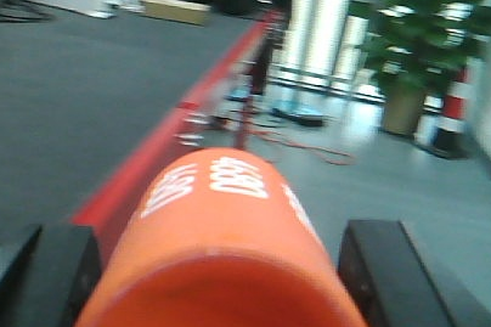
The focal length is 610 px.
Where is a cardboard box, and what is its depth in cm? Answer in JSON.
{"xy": [159, 7], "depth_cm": 221.0}
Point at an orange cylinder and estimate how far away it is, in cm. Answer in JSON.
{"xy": [219, 308], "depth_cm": 9.9}
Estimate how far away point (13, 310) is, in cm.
9.4
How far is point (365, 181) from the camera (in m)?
2.871
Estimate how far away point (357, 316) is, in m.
0.093
